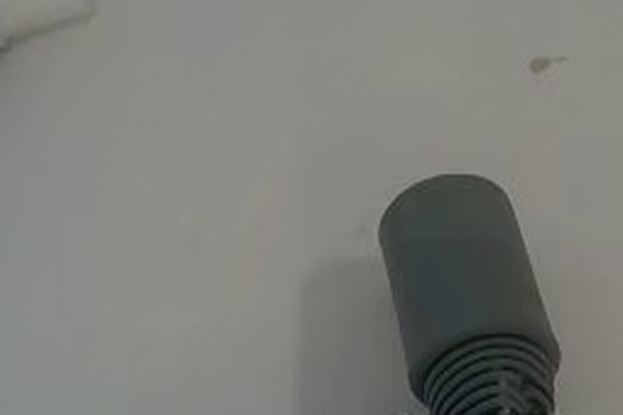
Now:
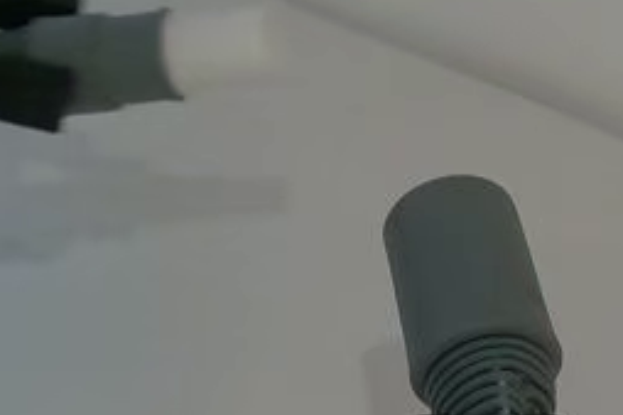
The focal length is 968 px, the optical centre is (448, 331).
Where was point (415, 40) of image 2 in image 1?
out of view
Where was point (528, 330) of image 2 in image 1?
moved
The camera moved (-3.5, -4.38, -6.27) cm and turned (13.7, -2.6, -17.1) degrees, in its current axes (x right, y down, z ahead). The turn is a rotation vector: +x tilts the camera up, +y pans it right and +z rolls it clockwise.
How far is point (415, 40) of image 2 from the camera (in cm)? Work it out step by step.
Match in image 1: out of view, so can't triangulate
Depth ≈ 51.7 cm
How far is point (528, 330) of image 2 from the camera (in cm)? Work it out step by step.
Match in image 1: it moved, so can't triangulate
Depth ≈ 17.5 cm
